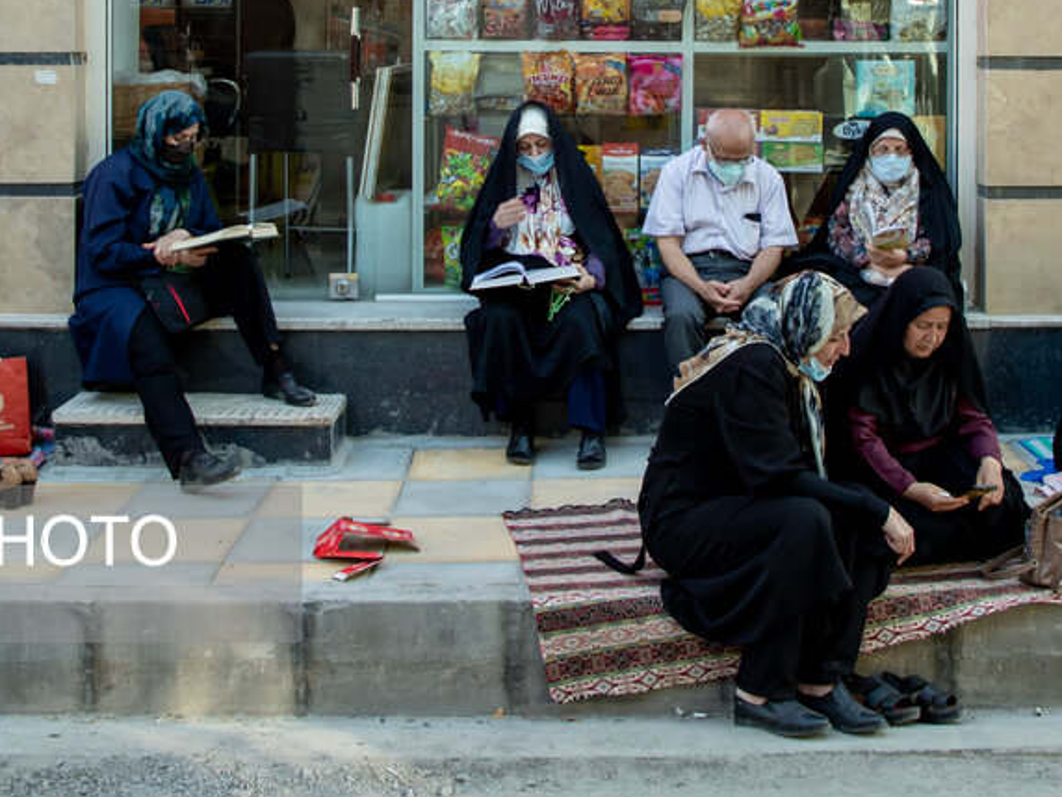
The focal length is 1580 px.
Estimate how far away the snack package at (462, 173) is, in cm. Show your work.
Endpoints: (473, 131), (455, 209)
True size ~ 35.7 cm
Apparent size = sqrt((473 - 455)**2 + (209 - 131)**2) = 80 px
Depth = focal length * true size / apparent size = 1580 * 35.7 / 80 = 705.1 cm
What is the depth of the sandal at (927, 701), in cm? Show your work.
Endpoints: (881, 676), (960, 717)
True size ~ 24.9 cm
Apparent size = sqrt((960 - 881)**2 + (717 - 676)**2) = 89 px
Depth = focal length * true size / apparent size = 1580 * 24.9 / 89 = 442.0 cm
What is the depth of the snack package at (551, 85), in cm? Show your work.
Endpoints: (558, 50), (558, 113)
True size ~ 27.9 cm
Apparent size = 113 - 50 = 63 px
Depth = focal length * true size / apparent size = 1580 * 27.9 / 63 = 699.7 cm
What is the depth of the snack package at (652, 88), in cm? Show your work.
Endpoints: (655, 54), (655, 116)
True size ~ 27.7 cm
Apparent size = 116 - 54 = 62 px
Depth = focal length * true size / apparent size = 1580 * 27.7 / 62 = 705.9 cm
